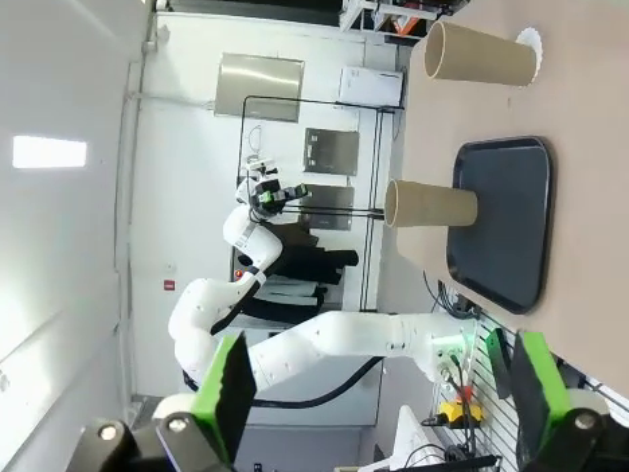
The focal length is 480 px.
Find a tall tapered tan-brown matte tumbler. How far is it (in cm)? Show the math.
Position in the image: (413, 205)
Opposite edges: (386, 204), (476, 204)
Size in the image = 476 - 386 = 90 px
Actual size: about 16.6 cm
Distance from the camera = focal length * actual size / size in the image = 480 * 16.6 / 90 = 88.5 cm
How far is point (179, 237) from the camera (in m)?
4.608
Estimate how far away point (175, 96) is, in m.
4.492
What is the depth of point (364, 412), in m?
4.679
